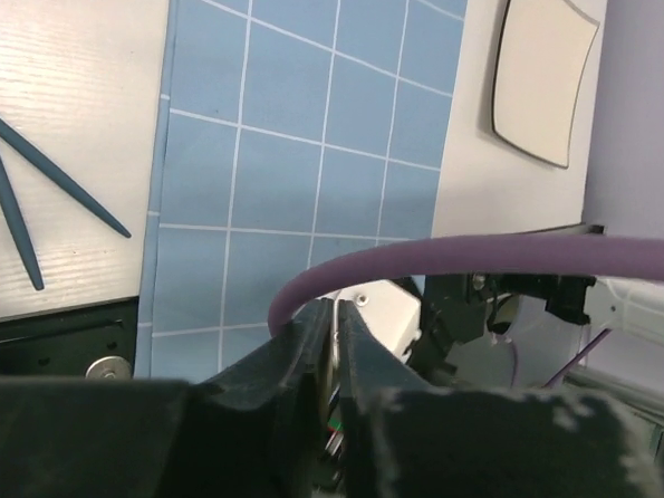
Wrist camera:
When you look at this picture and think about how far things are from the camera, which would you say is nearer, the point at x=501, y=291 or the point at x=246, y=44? The point at x=246, y=44.
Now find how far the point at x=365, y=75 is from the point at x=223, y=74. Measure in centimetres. About 14.2 cm.
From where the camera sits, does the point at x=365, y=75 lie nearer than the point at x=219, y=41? No.
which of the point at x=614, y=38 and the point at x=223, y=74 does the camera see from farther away The point at x=614, y=38.
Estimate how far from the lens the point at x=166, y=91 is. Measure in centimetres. About 31.3 cm.
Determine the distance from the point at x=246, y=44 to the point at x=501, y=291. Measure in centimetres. About 46.5 cm.
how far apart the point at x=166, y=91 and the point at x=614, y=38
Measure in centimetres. About 79.5 cm.
